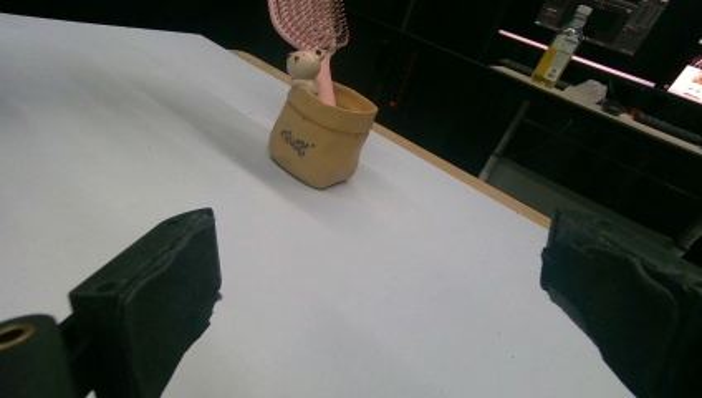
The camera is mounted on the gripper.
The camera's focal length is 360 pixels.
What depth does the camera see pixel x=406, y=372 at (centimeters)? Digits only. 19.0
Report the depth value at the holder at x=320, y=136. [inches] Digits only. 11.7
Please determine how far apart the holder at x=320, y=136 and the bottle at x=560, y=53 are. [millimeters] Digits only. 1177
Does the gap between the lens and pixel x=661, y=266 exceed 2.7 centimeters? yes
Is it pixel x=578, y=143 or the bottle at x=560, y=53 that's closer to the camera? bottle at x=560, y=53
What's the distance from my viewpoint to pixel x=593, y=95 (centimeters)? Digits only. 109.2
